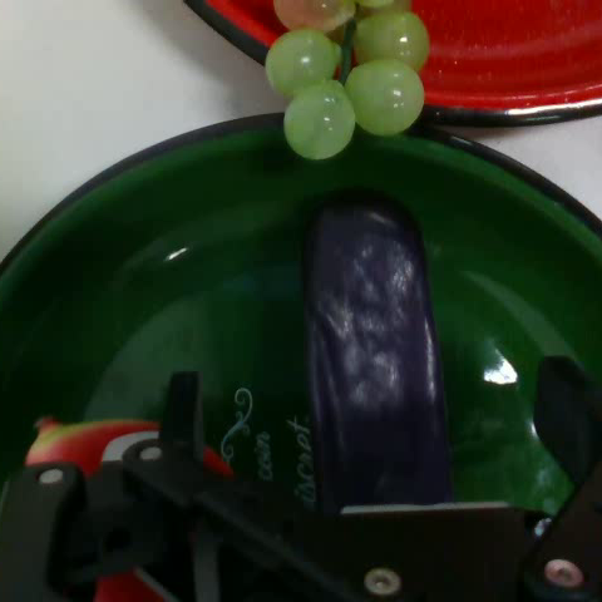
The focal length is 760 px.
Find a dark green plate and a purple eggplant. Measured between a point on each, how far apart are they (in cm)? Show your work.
Dark green plate: at (93, 289), depth ≈ 23.1 cm
Purple eggplant: at (374, 326), depth ≈ 20.3 cm
Difference in the image plane ≈ 8.1 cm
Depth difference = 23.1 − 20.3 = 2.8 cm
Distance = √(difference in the image plane² + depth difference²) = √(8.1² + 2.8²) = 8.6 cm
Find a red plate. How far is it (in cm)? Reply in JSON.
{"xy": [544, 50], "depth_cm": 23.1}
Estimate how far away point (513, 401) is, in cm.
22.7
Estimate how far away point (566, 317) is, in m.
0.221
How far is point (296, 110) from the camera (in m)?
0.193
